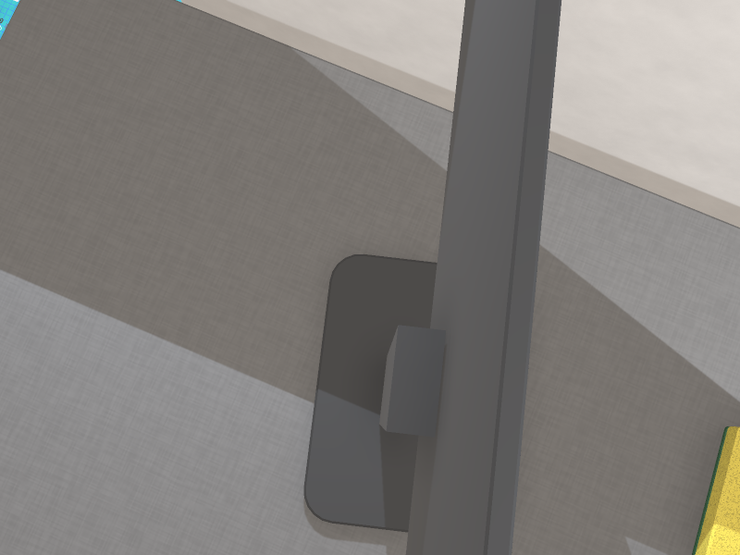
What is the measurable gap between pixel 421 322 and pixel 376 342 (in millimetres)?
41

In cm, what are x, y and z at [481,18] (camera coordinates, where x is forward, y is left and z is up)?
(48.8, -6.1, 14.2)

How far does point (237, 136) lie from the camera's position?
30.21 inches

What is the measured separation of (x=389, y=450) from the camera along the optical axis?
2.357 ft

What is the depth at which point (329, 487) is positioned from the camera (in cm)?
71.4

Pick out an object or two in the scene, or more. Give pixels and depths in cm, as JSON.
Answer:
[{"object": "monitor", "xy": [471, 302], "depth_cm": 36.5}]

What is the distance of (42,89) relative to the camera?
2.536ft

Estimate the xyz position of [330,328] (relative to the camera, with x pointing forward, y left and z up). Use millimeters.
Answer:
(733, 32, -42)

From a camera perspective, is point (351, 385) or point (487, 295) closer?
point (487, 295)

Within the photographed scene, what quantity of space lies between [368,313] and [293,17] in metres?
0.486

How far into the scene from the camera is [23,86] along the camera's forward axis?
0.773 metres

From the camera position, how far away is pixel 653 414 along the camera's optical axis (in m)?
0.733

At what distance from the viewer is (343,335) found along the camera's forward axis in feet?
2.402

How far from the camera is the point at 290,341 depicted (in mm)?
741

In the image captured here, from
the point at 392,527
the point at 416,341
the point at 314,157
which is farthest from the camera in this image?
the point at 314,157

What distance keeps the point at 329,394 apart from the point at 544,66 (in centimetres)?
48.8

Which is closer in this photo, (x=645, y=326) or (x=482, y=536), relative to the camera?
(x=482, y=536)

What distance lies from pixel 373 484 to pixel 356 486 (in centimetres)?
1.3
